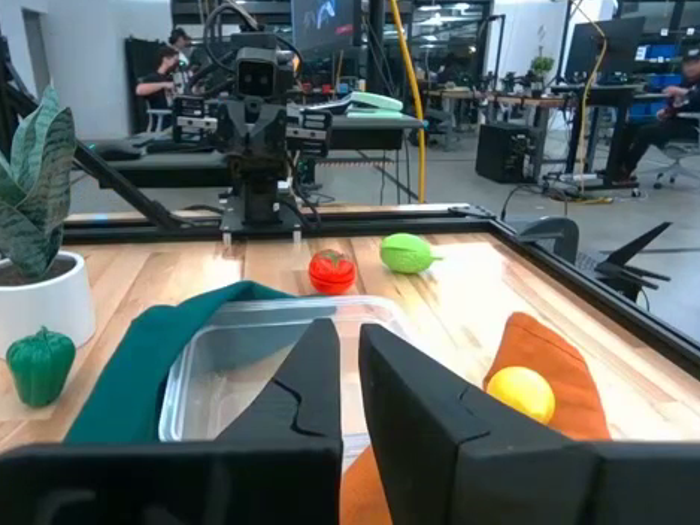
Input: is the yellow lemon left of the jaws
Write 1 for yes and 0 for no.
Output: 0
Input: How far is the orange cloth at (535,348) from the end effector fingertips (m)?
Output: 0.344 m
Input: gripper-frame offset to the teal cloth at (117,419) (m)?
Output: left 0.115 m, down 0.132 m and forward 0.137 m
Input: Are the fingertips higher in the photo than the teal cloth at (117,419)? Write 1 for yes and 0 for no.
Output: 1
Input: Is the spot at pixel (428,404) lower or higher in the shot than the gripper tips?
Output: lower
